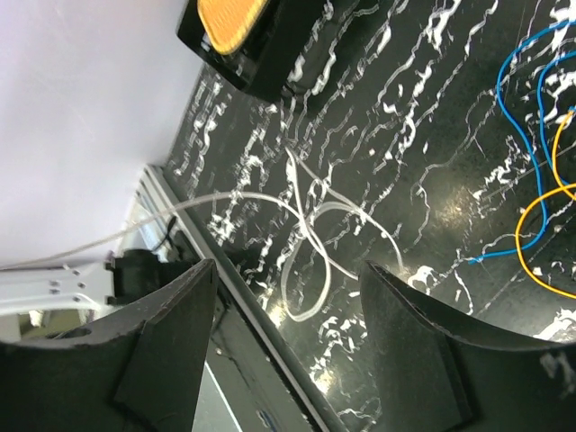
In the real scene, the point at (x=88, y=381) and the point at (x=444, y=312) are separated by 3 inches, point to point.
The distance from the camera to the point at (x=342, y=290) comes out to 16 inches.
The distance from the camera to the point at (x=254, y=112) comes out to 21 inches.
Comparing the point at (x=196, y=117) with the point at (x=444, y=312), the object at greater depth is the point at (x=196, y=117).
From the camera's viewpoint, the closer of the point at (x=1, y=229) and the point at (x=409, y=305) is the point at (x=409, y=305).
